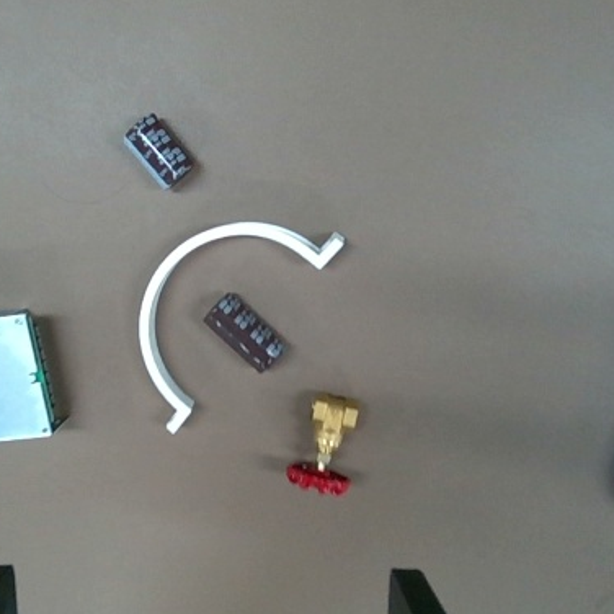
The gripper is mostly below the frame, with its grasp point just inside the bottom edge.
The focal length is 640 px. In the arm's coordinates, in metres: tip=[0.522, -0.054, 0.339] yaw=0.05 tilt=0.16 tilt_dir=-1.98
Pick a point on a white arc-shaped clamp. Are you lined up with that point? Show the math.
White arc-shaped clamp: at (296, 242)
Going straight down, the gripper lands at: (258, 346)
Offset right in the image ≈ 0.029 m
Offset up in the image ≈ 0.076 m
Image right, in the arm's axes = (cos(yaw), sin(yaw)) = (cos(0.05), sin(0.05)) = (0.999, 0.050)
Image up, in the arm's axes = (-sin(yaw), cos(yaw)) = (-0.050, 0.999)
Move = offset right × image right + offset up × image up = 0.029 × (0.999, 0.050) + 0.076 × (-0.050, 0.999) = (0.025, 0.077) m
Goal = tip + move = (0.522, -0.054) + (0.025, 0.077) = (0.547, 0.023) m
Distance to move = √(0.025² + 0.077²) = 0.081 m
Lined up (within 0.02 m)? 0.081 ≥ 0.02, so no
